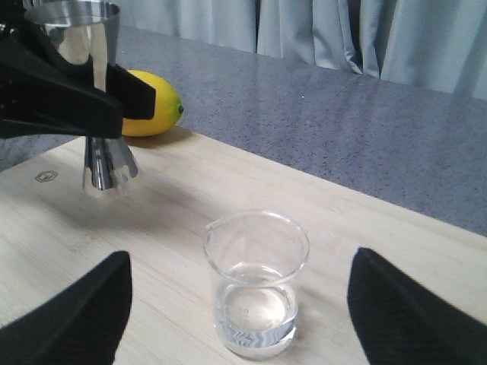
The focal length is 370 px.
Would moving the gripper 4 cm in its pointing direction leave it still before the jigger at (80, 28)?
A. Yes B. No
A
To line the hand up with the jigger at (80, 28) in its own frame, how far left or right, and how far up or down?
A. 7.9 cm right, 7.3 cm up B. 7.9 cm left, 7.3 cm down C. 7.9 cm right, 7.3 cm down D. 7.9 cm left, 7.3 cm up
D
